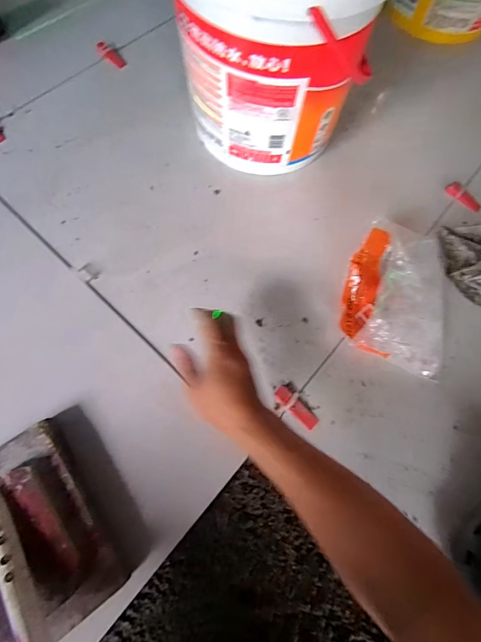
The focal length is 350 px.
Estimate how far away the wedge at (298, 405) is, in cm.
51.6
